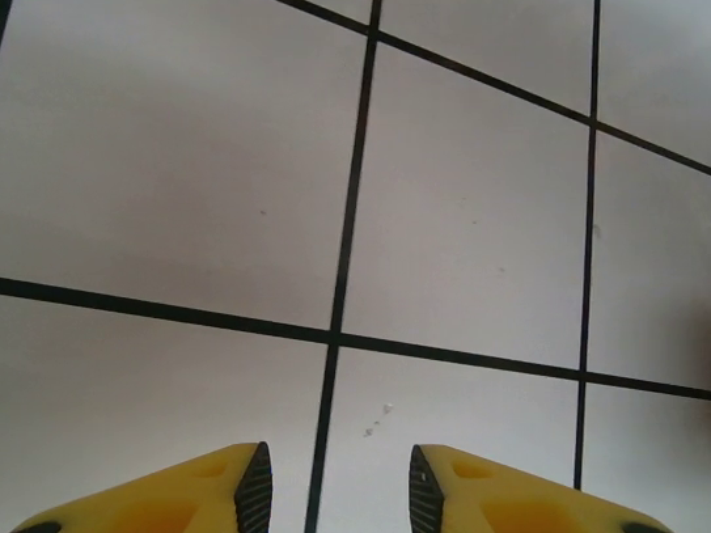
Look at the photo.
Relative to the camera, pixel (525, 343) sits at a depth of 18.1 cm.
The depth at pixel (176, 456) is 12.8 cm.
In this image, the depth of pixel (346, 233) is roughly 15.7 cm.
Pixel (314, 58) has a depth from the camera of 16.1 cm.
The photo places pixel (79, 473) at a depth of 11.8 cm.
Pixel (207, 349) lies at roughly 13.5 cm from the camera.
